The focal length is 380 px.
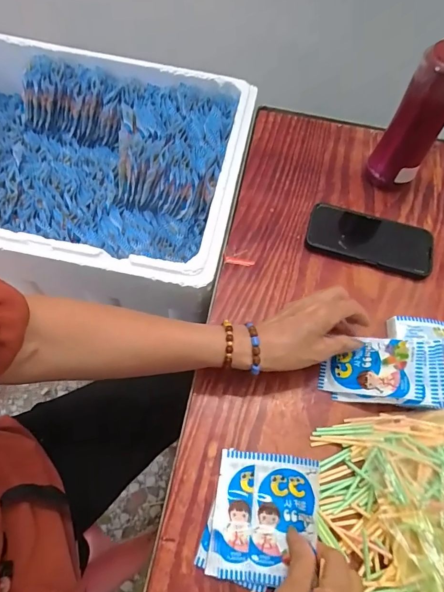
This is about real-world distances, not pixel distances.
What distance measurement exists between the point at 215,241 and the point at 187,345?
0.592ft

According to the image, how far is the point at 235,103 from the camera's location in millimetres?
644

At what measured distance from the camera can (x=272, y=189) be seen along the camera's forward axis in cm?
57.5

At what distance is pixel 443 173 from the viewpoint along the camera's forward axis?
602 millimetres

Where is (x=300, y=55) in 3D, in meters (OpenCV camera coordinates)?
(0.116, -0.354, 0.559)

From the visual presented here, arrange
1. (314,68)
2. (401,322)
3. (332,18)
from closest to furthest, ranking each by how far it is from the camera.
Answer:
(401,322), (332,18), (314,68)

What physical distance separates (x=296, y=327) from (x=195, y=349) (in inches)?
4.10

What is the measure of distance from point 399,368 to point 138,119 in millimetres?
561

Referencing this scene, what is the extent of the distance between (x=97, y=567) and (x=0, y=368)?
1.301 ft

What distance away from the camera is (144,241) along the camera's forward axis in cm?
63.3

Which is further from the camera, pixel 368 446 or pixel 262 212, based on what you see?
pixel 262 212

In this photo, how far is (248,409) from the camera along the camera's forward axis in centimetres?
41.9

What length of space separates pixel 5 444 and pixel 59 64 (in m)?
0.621

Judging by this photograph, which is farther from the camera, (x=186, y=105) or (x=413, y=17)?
(x=186, y=105)

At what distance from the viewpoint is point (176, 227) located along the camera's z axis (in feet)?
2.115

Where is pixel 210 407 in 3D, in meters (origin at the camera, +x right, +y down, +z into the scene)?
(-0.013, 0.122, 0.416)

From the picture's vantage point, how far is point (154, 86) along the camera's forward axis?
2.226 feet

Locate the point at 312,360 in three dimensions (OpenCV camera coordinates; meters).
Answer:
(0.092, 0.065, 0.387)

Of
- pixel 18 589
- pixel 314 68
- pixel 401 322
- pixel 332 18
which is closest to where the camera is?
pixel 18 589

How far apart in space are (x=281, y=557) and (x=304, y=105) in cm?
68.4

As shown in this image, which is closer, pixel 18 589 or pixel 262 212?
pixel 18 589

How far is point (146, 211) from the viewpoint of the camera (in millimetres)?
670

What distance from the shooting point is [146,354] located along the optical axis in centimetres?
36.2
